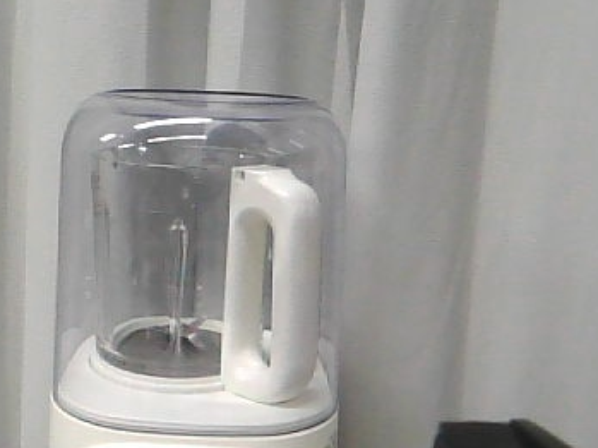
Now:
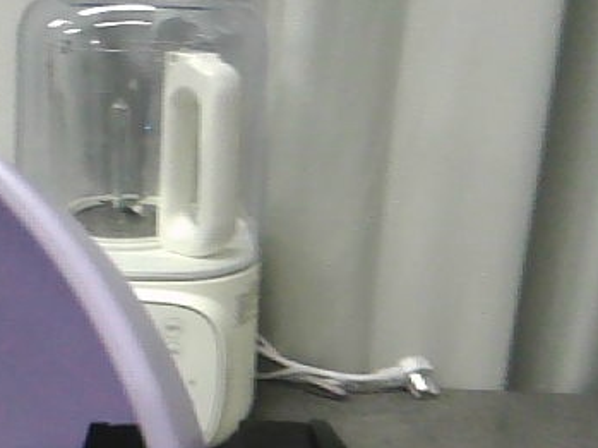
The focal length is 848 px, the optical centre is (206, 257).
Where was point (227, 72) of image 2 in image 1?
[304, 193]
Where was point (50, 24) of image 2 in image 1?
[98, 139]
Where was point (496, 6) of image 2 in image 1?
[592, 106]
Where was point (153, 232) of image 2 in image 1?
[215, 370]
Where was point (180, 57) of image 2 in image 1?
[249, 174]
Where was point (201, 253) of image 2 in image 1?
[274, 399]
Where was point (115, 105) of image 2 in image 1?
[172, 227]
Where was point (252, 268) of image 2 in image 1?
[333, 416]
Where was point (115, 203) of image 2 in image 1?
[168, 329]
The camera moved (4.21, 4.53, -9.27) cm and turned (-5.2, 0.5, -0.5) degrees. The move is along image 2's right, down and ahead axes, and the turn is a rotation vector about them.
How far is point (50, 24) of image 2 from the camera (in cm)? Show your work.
Match in image 1: (98, 139)
Lens distortion: small
Corrected for the turn = (98, 139) rotated by (5.2, -0.5, 0.5) degrees = (90, 58)
Parallax in x = 90 - 50 = 40 px
Pixels from centre = 90 - 206 = -116 px
Depth = (focal length * move right - pixels from centre * move ahead) / parallax = (848 * 4.21 - (-116) * (-9.27)) / 40 = (3570.08 - 1075.32) / 40 = 2494.76 / 40 = 62.4 cm
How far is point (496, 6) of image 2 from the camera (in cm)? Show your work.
Match in image 1: (592, 106)
Lens distortion: small
Corrected for the turn = (592, 106) rotated by (5.2, -0.5, 0.5) degrees = (593, 29)
Parallax in x = 593 - 496 = 97 px
Pixels from centre = 593 - 206 = 387 px
Depth = (focal length * move right - pixels from centre * move ahead) / parallax = (848 * 4.21 - 387 * (-9.27)) / 97 = (3570.08 - (-3587.49)) / 97 = 7157.57 / 97 = 73.8 cm
